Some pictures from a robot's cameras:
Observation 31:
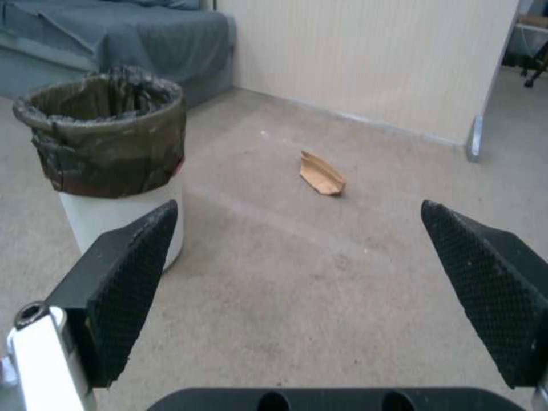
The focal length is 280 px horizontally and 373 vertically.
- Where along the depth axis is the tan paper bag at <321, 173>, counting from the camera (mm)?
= 900
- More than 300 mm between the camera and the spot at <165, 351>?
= Yep
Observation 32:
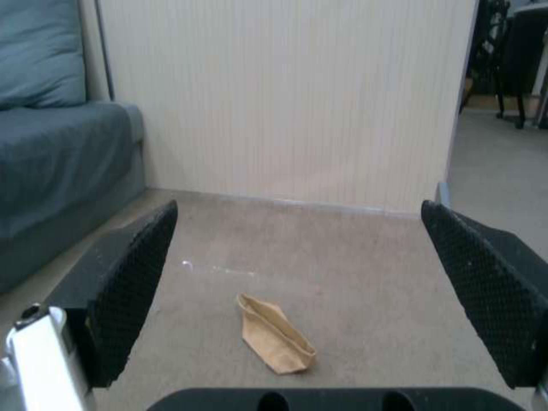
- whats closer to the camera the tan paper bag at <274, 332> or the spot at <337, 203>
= tan paper bag at <274, 332>
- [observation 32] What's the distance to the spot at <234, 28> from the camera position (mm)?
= 984
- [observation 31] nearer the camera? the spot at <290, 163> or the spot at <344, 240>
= spot at <344, 240>
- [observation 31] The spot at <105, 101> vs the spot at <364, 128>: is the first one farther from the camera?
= Nope
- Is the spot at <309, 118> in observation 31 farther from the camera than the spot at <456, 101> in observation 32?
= Yep
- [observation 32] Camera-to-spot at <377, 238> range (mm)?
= 943
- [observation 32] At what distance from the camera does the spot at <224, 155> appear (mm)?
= 1154
